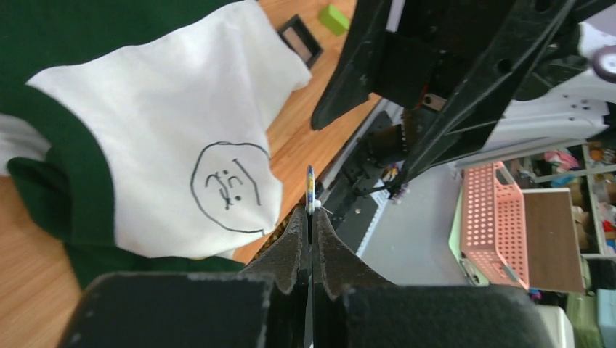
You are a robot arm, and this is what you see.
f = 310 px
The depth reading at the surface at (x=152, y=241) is 9 in.
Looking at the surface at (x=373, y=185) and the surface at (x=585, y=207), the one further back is the surface at (x=585, y=207).
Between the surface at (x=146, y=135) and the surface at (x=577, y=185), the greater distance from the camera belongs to the surface at (x=577, y=185).
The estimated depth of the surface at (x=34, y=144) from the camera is 9 in.
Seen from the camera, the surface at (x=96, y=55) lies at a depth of 10 in.
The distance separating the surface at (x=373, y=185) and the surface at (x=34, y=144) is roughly 17 in.
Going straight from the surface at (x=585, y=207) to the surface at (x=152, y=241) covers 206 in.
